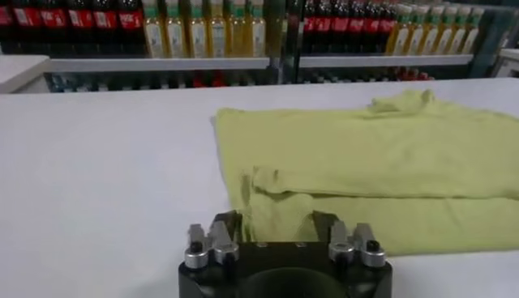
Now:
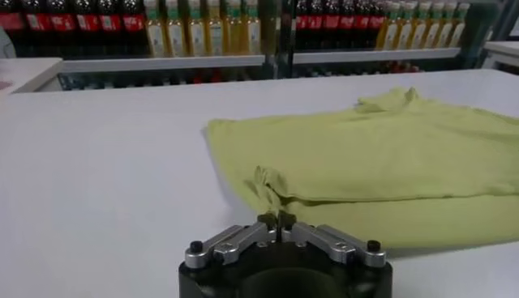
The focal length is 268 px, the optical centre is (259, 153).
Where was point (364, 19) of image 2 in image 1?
[374, 22]
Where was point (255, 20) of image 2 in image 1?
[260, 21]
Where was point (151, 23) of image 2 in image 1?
[149, 21]
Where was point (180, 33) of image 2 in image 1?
[180, 33]
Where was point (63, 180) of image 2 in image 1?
[22, 210]
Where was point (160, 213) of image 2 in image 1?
[143, 260]
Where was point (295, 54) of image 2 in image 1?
[301, 58]
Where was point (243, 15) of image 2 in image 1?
[248, 15]
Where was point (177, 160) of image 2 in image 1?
[169, 183]
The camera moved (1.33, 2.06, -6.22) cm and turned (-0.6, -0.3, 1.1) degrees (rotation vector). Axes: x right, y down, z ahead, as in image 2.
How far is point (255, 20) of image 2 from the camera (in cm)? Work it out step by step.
Same point in image 1: (260, 21)
Lens distortion: small
Without the rotation = (260, 21) rotated by (0.6, 0.3, -1.1) degrees = (259, 17)
Shift in x = 259 - 255 = 4 px, too small to triangulate
Estimated depth ≈ 100.8 cm
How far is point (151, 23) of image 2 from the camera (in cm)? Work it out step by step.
Same point in image 1: (149, 21)
Lens distortion: small
Without the rotation = (149, 21) rotated by (0.6, 0.3, -1.1) degrees = (148, 20)
Shift in x = 148 - 151 = -3 px, too small to triangulate
Estimated depth ≈ 92.1 cm
